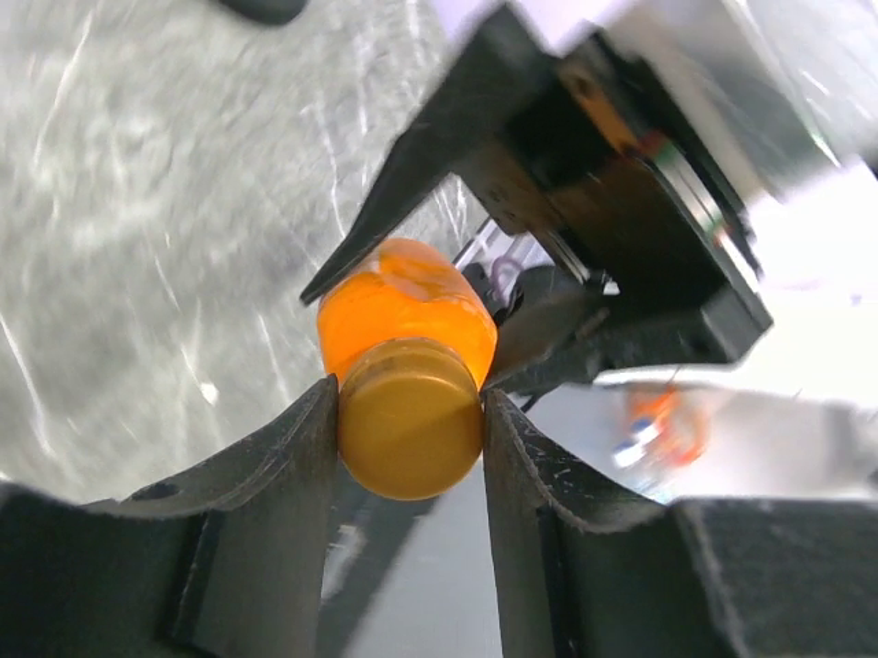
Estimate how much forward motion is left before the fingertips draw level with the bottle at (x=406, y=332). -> Approximately 2.0 cm
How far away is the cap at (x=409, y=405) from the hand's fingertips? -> Approximately 1.4 cm
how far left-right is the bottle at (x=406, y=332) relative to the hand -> Left: 0.3 cm
